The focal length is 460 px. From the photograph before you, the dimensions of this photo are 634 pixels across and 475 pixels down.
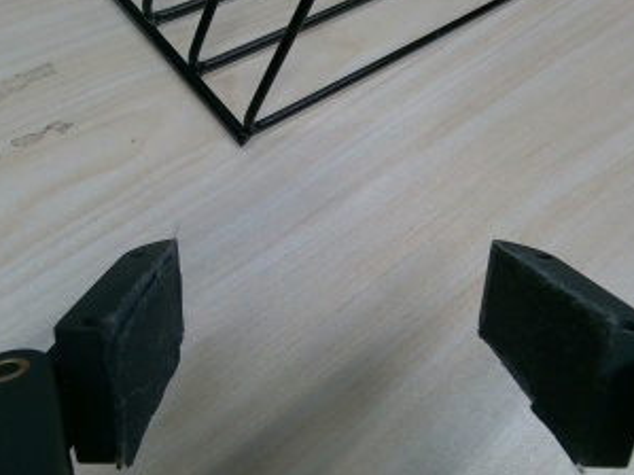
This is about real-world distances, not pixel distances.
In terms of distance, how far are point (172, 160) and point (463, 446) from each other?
12.0cm

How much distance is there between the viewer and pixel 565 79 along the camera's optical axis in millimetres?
196

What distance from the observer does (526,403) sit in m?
0.130

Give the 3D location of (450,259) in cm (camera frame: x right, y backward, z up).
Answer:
(4.2, -14.8, -0.7)

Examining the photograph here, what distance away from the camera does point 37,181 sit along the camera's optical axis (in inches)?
5.36

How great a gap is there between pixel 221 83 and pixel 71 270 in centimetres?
8.4

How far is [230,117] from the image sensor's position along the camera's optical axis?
0.510 ft

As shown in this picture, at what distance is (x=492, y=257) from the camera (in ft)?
0.315

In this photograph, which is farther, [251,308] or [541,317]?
[251,308]

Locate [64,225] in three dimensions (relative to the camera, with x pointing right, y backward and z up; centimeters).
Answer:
(-7.4, -13.1, 0.3)

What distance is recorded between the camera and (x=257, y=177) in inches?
5.91

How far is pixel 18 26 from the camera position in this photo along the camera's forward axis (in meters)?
0.162

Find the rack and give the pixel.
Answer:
(268, 51)

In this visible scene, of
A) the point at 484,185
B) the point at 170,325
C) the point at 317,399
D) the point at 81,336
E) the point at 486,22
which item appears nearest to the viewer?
the point at 81,336

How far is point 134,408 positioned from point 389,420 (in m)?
0.073

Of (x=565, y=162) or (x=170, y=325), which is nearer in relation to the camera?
(x=170, y=325)

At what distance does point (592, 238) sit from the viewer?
0.161 meters

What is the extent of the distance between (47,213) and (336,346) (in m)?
0.093
